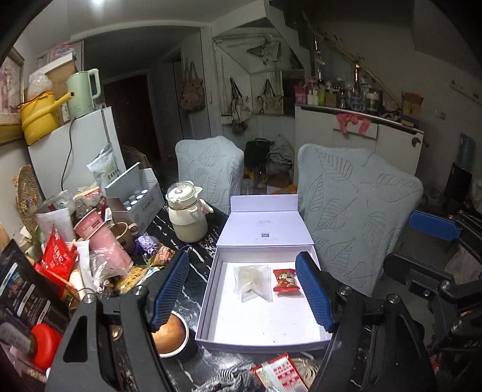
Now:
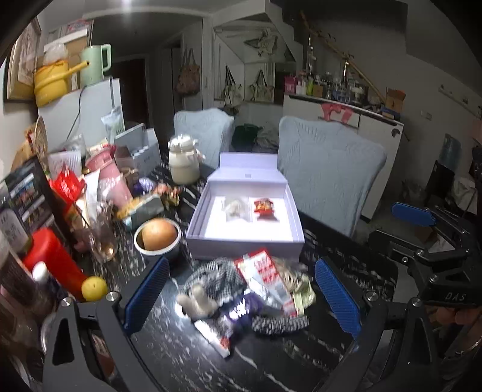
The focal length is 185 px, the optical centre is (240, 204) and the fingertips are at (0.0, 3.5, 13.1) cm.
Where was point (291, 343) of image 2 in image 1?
out of view
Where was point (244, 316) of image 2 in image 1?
out of view
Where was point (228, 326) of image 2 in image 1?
out of view
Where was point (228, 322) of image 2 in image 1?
out of view
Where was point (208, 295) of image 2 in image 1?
out of view
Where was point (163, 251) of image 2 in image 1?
[171, 354]
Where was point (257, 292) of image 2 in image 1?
out of view
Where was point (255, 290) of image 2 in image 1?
out of view
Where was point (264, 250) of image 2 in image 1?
[285, 356]
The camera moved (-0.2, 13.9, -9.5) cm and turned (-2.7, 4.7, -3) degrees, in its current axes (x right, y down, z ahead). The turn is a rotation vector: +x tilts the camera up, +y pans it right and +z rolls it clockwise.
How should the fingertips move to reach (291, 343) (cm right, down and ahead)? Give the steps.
Match in image 1: out of view, so can't triangulate
Estimated depth ≈ 21.7 cm
Right of the camera ≈ 7.8 cm
Down from the camera ≈ 21.4 cm
From the fingertips = (right, down, depth) − fingertips = (7.8, 21.4, 21.7) − (0.0, 3.5, 13.1) = (7.8, 17.9, 8.6) cm
Between the fingers? no
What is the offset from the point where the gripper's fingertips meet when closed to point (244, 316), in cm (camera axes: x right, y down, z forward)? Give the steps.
Match in image 1: out of view, so can't triangulate
Estimated depth ≈ 21.8 cm
Right of the camera ≈ 0.6 cm
Down from the camera ≈ 15.1 cm
From the fingertips = (right, down, depth) − fingertips = (0.6, 15.1, 21.8) − (0.0, 3.5, 13.1) = (0.6, 11.6, 8.7) cm
Between the fingers? no
